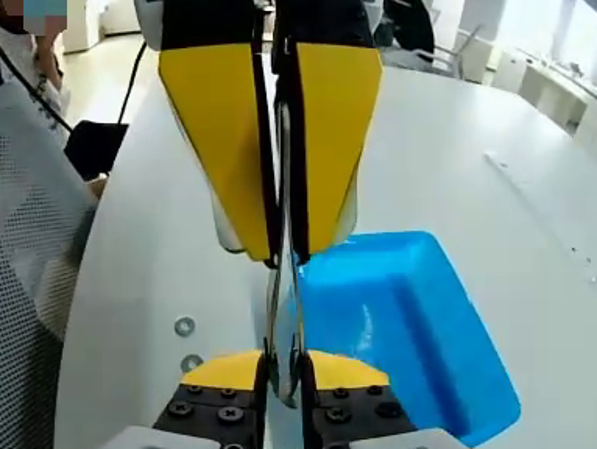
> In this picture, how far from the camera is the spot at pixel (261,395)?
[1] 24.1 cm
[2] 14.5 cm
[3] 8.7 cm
3
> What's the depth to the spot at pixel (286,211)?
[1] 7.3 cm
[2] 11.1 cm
1
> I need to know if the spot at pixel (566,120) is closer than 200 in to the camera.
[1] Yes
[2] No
1
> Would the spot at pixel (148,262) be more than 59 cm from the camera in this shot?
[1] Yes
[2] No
2
